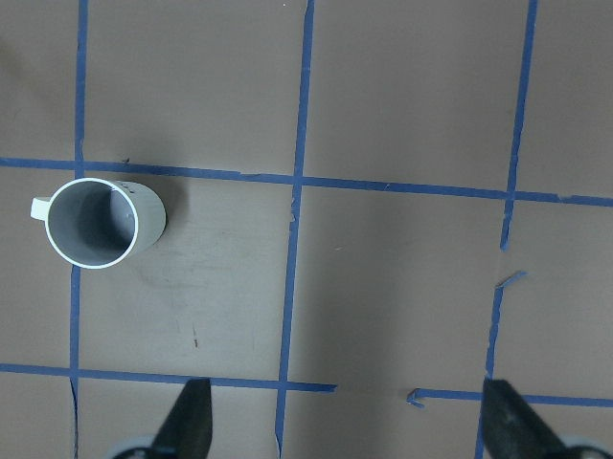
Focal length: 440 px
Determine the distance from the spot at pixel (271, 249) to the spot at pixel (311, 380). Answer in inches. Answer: Best guess: 6.2 inches.
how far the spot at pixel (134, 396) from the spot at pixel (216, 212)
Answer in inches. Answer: Around 9.1 inches.
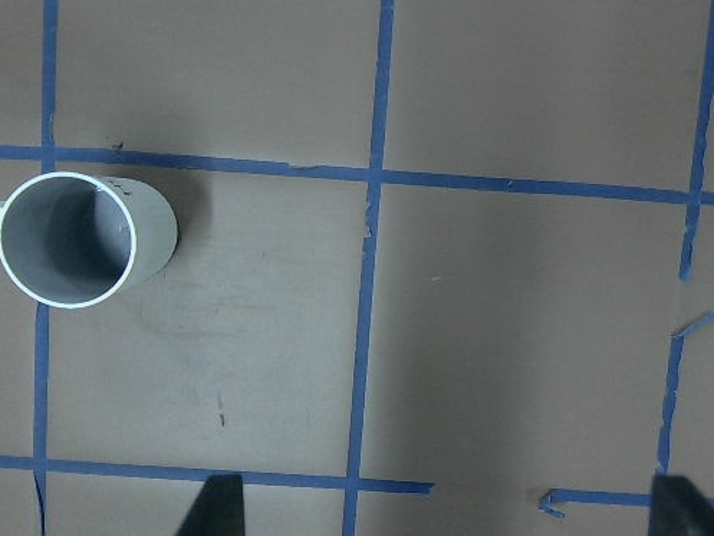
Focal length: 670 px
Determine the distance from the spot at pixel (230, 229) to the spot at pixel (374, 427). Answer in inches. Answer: Best guess: 7.2 inches.
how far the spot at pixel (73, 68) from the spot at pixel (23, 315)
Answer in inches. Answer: Around 7.3 inches.
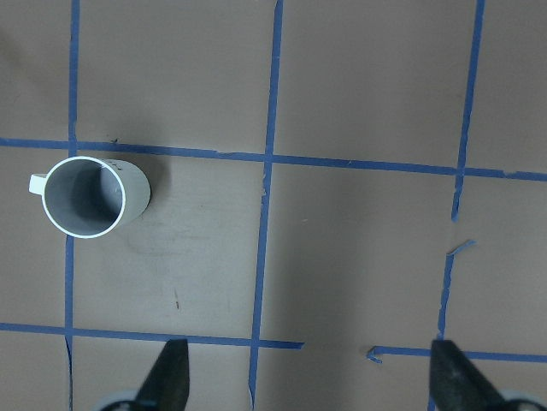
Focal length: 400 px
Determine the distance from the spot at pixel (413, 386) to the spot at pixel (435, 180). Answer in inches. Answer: Best guess: 10.6 inches.
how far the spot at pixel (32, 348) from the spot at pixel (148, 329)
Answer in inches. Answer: Around 5.9 inches.
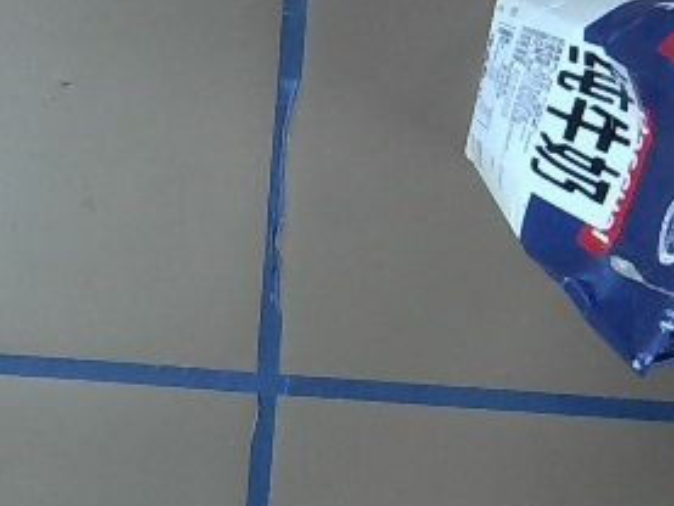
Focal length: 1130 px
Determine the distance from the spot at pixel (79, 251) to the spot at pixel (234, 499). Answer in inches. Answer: Best guess: 5.3 inches.
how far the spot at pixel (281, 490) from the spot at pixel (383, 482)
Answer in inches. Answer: Around 1.8 inches.
